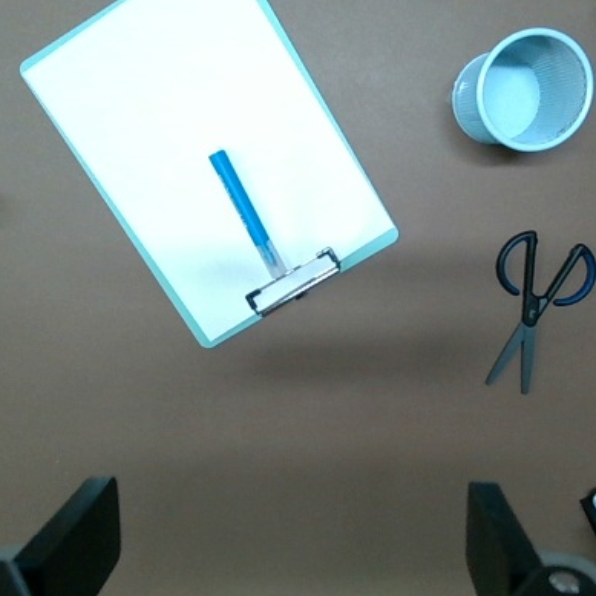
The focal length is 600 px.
Input: I want to point straight at the glossy blue plastic marker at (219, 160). In my camera view, up or down?
Output: up
Input: What's the horizontal offset of the glossy blue plastic marker from the tool tip in this view, in cm?
Output: left by 9.2 cm
Input: How far ahead along the tool axis is the glossy blue plastic marker from the TCP, in cm?
Output: 38.9 cm
